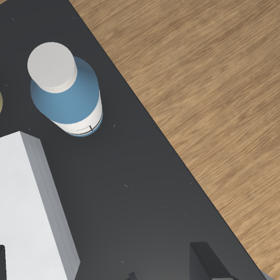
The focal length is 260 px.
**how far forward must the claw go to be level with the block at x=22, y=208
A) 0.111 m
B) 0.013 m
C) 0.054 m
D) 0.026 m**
A

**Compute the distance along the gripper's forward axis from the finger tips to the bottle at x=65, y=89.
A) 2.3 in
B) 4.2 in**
A

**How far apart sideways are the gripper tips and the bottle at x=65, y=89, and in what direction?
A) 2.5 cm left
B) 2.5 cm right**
A

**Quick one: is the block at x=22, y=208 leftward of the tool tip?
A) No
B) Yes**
B

